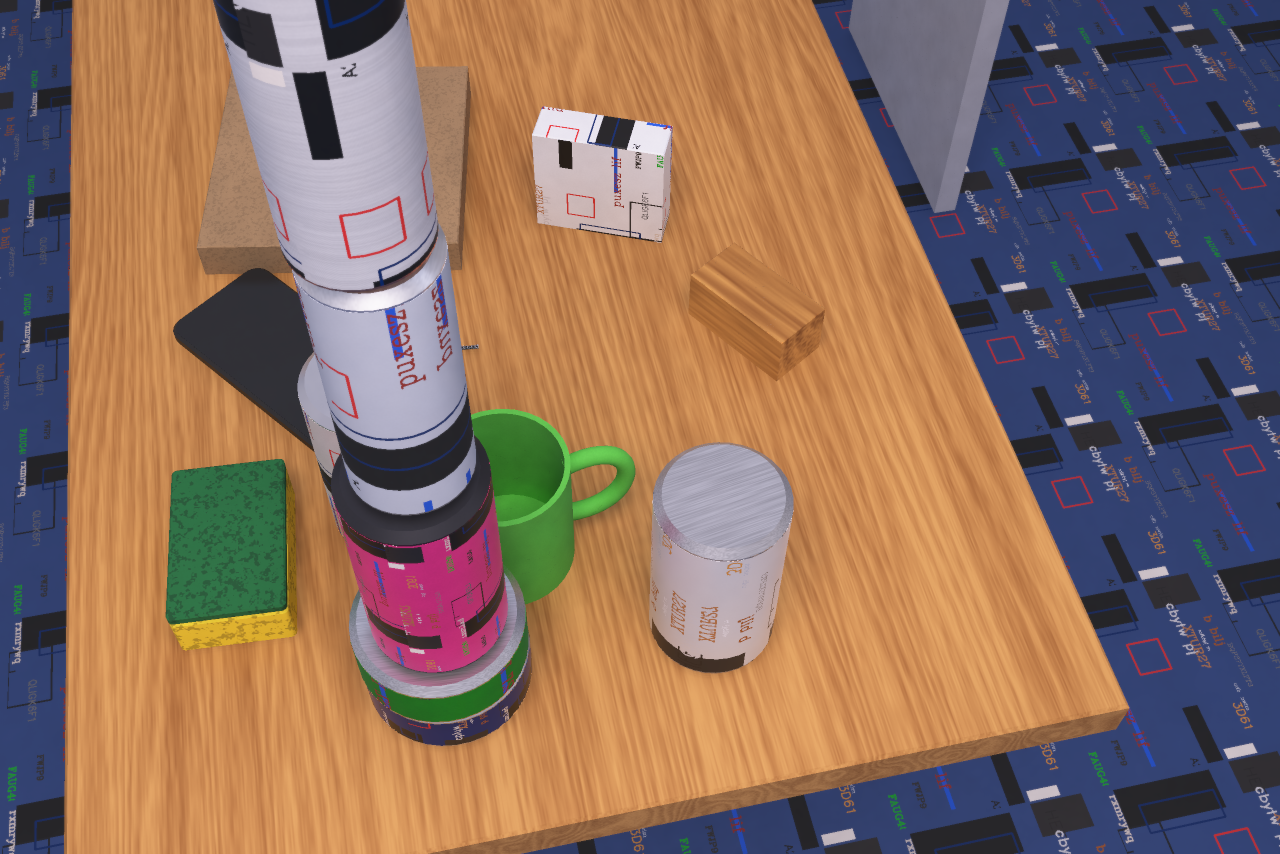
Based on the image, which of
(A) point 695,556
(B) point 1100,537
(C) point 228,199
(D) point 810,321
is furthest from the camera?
(B) point 1100,537

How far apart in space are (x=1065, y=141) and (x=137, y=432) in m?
1.795

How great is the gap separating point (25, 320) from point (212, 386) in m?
1.348

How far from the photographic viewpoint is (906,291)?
0.921 meters

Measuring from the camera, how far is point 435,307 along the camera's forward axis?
1.654ft

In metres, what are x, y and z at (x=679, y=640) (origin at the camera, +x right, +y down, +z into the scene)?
(0.020, 0.108, 0.743)

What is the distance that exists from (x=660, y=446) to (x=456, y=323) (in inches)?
13.04

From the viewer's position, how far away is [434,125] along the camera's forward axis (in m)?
0.968

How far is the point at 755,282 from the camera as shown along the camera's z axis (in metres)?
0.876

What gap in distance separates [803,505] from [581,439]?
0.438 ft

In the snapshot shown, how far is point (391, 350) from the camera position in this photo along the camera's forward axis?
1.657 ft

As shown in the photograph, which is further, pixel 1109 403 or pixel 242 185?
pixel 1109 403

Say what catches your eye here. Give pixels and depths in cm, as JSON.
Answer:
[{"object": "can", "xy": [429, 573], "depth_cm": 61.0}, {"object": "box", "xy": [602, 173], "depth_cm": 90.3}]

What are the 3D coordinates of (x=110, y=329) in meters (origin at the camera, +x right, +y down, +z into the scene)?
(-0.323, -0.060, 0.897)

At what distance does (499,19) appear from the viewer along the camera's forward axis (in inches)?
42.19

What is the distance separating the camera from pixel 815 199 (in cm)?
96.8

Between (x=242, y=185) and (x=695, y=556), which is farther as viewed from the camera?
(x=242, y=185)

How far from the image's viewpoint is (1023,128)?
2.318 meters
